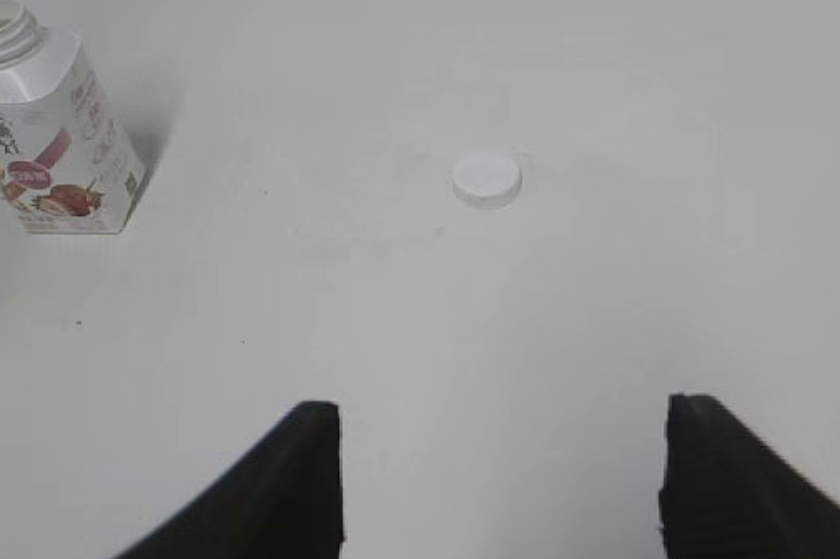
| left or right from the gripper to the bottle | left |
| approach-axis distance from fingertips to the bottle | 30.4 centimetres |
